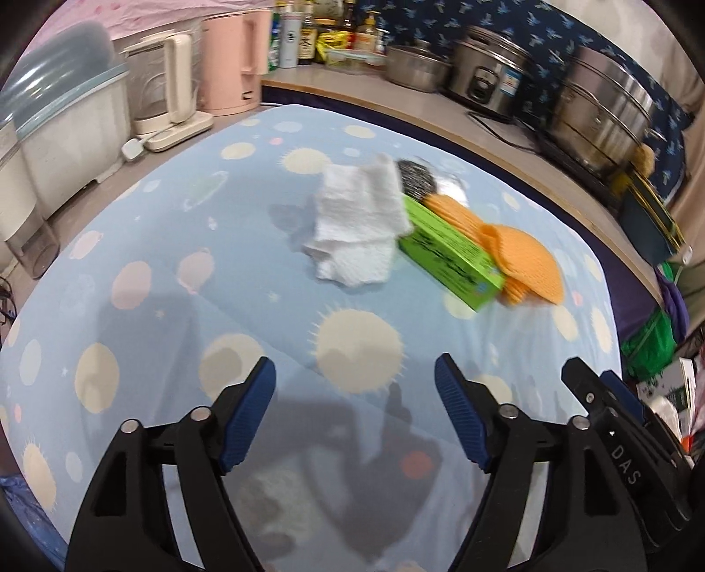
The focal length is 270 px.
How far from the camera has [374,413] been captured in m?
0.156

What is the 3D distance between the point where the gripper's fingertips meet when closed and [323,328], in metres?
0.057

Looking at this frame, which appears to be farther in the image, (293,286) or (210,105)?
(210,105)

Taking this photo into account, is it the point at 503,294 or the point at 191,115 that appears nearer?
the point at 503,294

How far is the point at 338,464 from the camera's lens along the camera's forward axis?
0.134m

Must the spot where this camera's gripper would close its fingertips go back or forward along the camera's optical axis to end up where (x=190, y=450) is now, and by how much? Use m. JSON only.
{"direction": "back", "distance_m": 0.077}

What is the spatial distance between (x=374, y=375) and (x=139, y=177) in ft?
1.372

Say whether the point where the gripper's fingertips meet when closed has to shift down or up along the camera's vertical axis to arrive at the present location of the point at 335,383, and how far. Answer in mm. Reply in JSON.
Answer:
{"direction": "down", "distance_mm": 27}

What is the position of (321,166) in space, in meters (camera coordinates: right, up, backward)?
(-0.037, 0.142, -0.300)

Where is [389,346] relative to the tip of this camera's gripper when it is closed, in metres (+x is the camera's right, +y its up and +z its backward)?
(0.025, -0.008, -0.054)

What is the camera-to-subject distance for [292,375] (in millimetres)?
161

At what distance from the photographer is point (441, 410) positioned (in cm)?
16.3

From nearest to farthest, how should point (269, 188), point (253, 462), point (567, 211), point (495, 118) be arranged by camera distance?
point (253, 462) → point (269, 188) → point (567, 211) → point (495, 118)

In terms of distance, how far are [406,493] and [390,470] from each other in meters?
0.020

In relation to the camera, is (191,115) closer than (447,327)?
No

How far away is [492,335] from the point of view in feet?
0.675

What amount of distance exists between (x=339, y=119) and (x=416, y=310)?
0.368 meters

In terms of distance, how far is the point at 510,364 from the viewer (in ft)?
0.630

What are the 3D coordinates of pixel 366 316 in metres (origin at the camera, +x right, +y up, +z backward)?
(0.010, -0.022, -0.195)

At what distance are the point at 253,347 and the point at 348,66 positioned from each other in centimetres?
77.5

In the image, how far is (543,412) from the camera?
170 mm

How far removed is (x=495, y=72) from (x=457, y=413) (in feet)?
2.547

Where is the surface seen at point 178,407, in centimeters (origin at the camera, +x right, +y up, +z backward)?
(-10.9, -7.6, -13.1)

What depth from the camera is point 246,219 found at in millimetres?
228

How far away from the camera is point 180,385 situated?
13.9 centimetres

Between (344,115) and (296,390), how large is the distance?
455 millimetres

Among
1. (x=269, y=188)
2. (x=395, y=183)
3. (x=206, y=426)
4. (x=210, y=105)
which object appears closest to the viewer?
(x=206, y=426)
